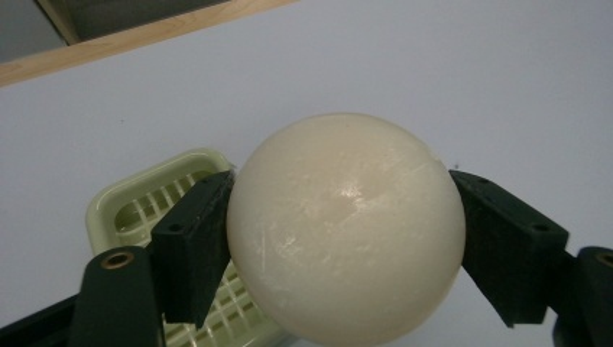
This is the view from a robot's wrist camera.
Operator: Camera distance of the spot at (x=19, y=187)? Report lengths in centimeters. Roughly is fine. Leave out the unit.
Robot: 22
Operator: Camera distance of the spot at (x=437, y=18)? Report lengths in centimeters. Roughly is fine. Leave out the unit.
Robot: 35
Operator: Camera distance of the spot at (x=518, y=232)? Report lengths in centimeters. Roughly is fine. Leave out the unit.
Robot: 7
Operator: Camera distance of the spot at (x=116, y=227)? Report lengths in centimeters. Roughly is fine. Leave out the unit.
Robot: 18
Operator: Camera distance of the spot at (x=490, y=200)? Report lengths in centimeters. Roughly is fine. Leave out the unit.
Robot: 8
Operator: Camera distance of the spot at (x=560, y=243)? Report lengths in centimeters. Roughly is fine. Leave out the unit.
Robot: 6
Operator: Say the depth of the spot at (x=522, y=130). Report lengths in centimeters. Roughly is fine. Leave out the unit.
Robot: 26
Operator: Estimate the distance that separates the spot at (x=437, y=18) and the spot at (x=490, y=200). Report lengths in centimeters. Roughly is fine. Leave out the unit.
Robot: 34
